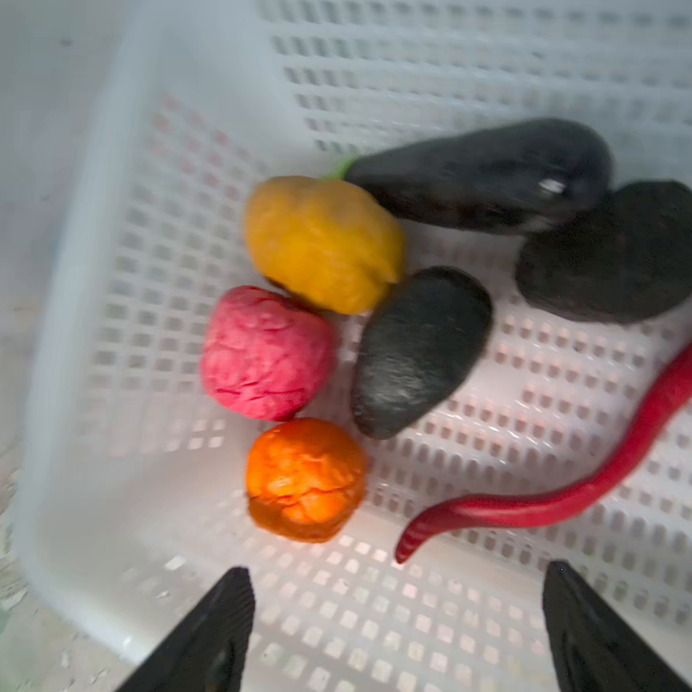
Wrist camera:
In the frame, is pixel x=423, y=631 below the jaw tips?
Yes.
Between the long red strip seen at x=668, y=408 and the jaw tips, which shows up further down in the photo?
The jaw tips are further down in the photo.
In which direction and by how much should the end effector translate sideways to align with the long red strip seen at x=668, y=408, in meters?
Close to 0.138 m right.
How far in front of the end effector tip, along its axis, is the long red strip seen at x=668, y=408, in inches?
3.9 in along the approach axis.
